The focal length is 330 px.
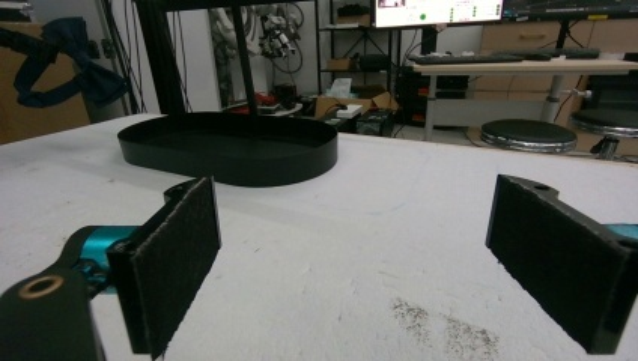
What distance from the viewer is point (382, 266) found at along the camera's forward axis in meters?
0.204

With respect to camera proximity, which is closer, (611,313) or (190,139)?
(611,313)

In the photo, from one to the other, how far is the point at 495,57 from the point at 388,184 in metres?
1.353

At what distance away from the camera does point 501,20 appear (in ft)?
4.960

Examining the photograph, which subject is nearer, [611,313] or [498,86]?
[611,313]

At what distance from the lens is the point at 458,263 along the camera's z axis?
20.5 centimetres

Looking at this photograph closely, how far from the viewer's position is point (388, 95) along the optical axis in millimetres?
2765

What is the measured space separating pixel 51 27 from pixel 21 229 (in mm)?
275

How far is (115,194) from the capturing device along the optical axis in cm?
31.8

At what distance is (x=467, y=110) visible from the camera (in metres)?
1.764

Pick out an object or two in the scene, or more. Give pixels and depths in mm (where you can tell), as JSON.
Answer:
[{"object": "bow tie", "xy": [60, 60]}, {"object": "tray", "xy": [224, 158], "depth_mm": 317}]

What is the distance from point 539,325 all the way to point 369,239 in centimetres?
10.7

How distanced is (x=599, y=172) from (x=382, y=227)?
0.246 m

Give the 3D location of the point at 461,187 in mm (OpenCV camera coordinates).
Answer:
(132, 7, 303)

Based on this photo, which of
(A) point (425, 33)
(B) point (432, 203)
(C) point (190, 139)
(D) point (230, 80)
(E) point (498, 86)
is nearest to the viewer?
(B) point (432, 203)

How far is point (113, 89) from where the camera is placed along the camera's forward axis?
0.444 meters

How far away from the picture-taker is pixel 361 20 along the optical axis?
9.733 ft

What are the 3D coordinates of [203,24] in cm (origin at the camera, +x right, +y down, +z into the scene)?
(-79.8, -108.2, 226.5)
